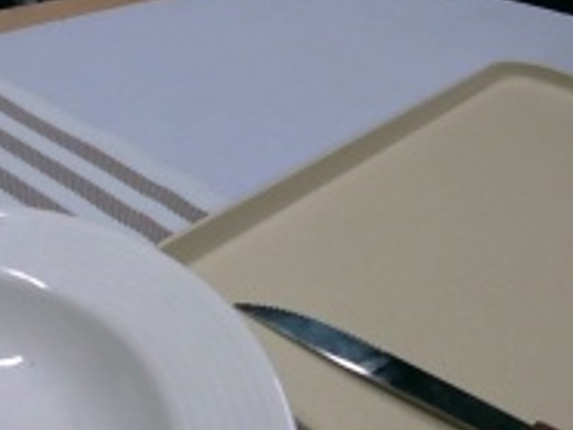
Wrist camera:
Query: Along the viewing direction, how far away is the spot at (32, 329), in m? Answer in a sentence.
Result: Relative to the camera, the spot at (32, 329) sits at a depth of 0.209 metres.
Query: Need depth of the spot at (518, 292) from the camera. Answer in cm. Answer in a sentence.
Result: The spot at (518, 292) has a depth from the camera of 28.5 centimetres.
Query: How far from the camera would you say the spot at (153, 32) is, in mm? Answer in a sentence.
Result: From the viewpoint of this photo, the spot at (153, 32) is 502 millimetres away.
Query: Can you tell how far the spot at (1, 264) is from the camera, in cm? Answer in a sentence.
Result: The spot at (1, 264) appears at a camera distance of 21.6 centimetres.
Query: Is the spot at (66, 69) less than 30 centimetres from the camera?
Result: No
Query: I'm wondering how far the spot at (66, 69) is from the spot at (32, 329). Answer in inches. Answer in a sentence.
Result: The distance from the spot at (32, 329) to the spot at (66, 69) is 10.2 inches.
